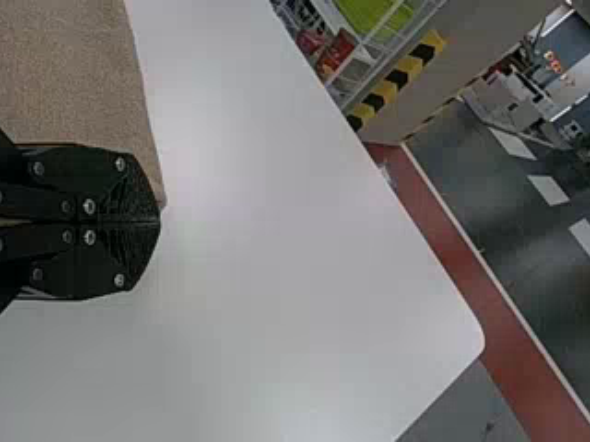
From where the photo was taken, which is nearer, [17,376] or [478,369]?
[17,376]

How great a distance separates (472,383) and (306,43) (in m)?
1.840

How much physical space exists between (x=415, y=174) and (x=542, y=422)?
179.4 cm

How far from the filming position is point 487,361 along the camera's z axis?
2.203m

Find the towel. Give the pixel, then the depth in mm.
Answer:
(63, 74), 307 mm

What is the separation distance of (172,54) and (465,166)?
4202 mm

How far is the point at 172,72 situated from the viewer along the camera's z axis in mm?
442

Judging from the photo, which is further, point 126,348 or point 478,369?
point 478,369

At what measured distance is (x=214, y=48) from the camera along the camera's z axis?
52.8 centimetres

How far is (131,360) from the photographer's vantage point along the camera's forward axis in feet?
0.804

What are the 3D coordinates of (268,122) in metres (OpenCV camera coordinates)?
(-0.034, -0.125, 0.505)

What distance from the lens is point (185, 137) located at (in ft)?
1.290

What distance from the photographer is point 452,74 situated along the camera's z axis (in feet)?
8.277

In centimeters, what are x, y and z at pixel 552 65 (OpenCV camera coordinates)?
(591.0, -358.6, 912.8)

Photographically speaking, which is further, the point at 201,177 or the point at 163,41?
the point at 163,41

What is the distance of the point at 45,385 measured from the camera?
0.693ft

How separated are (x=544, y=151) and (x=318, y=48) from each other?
856.3cm

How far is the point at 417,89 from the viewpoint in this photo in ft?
8.209
